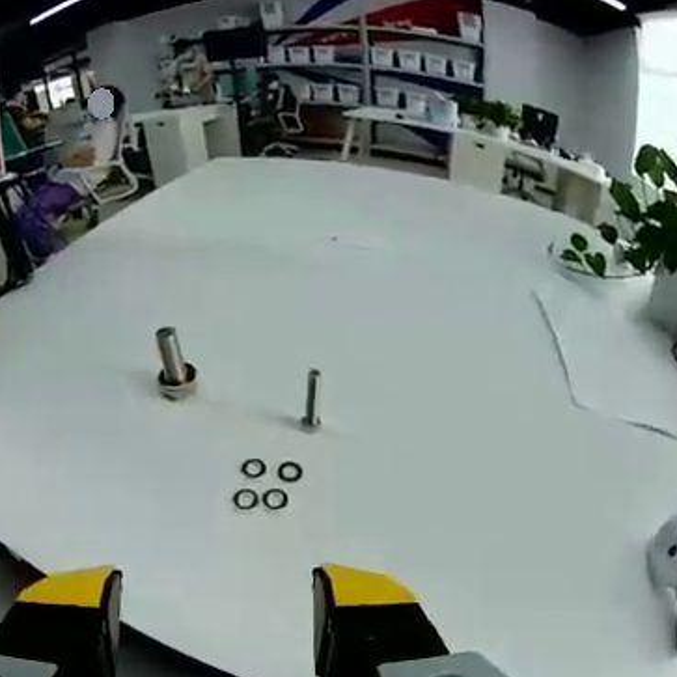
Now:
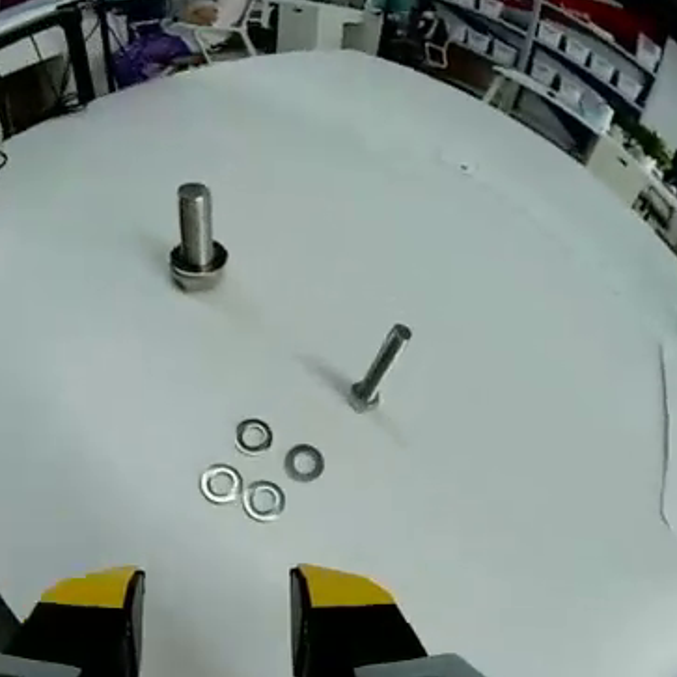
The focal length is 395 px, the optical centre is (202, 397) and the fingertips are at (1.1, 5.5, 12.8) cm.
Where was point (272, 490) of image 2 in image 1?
[277, 493]
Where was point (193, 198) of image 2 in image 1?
[166, 338]
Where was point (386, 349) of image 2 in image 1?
[311, 389]
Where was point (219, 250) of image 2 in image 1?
[189, 368]
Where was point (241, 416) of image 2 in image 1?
[241, 461]
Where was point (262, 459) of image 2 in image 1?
[263, 479]
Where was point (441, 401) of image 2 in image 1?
[363, 406]
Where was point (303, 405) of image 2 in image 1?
[274, 441]
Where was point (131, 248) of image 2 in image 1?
[120, 381]
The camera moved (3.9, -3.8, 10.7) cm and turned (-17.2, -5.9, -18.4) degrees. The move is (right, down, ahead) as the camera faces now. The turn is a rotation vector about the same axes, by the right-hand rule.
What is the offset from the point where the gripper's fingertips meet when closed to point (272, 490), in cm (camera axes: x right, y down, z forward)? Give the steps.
Match in image 1: (277, 493)
Lens distortion: small
With the camera's turn undone = (277, 493) rotated by (17.2, 5.9, 18.4) degrees = (301, 400)
Disparity in y = 400 - 490 = -90 px
Pixels from centre = 400 - 397 = 3 px
Depth = (focal length * move down - pixels from centre * move ahead) / disparity = (395 * (-3.8) - 3 * 10.7) / (-90) = (-1501 - 32.1) / (-90) = -1533.1 / (-90) = 17.0 cm
Right of the camera = (x - centre x) * depth / focal length = (272 - 202) * 17.0 / 395 = 3.0 cm
Down from the camera = (y - centre y) * depth / focal length = (490 - 397) * 17.0 / 395 = 4.0 cm
From the fingertips = (right, down, depth) - fingertips = (3.0, 4.0, 17.0) - (1.1, 5.5, 12.8) = (1.9, -1.5, 4.2) cm
Would the fingertips close on that exact spot? no
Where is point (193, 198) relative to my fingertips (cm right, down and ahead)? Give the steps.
Match in image 1: (166, 338)
Lens distortion: large, but it mostly cancels out here
With the camera's turn undone = (166, 338) rotated by (17.2, 5.9, 18.4) degrees = (248, 206)
Disparity in x = 248 - 193 = 55 px
Pixels from centre = 248 - 202 = 46 px
Depth = (focal length * move right - pixels from centre * move ahead) / disparity = (395 * 3.9 - 46 * 10.7) / 55 = (1540.5 - 492.2) / 55 = 1048.3 / 55 = 19.1 cm
Right of the camera ~ -0.5 cm
Down from the camera ~ -10.6 cm
From the fingertips = (right, down, depth) - fingertips = (-0.5, -10.6, 19.1) - (1.1, 5.5, 12.8) = (-1.6, -16.1, 6.3) cm
Would the fingertips close on that exact spot? no
